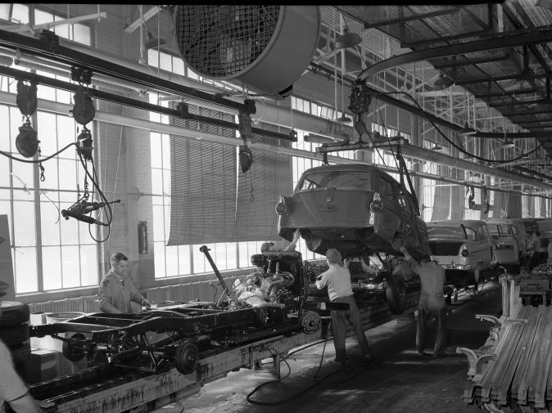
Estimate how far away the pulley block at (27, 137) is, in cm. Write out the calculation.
Edges: (23, 122), (32, 158)
True size ≈ 35.1 cm
Size in the image = √((32 - 23)² + (158 - 122)²) = 37 px
Focal length ≈ 580 px
Distance = focal length · true size / size in the image = 580 · 35.1 / 37 = 550.2 cm
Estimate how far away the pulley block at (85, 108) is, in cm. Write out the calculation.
Edges: (83, 90), (83, 126)
True size ≈ 31.1 cm
Size in the image = 126 - 90 = 36 px
Distance = focal length · true size / size in the image = 580 · 31.1 / 36 = 501.1 cm
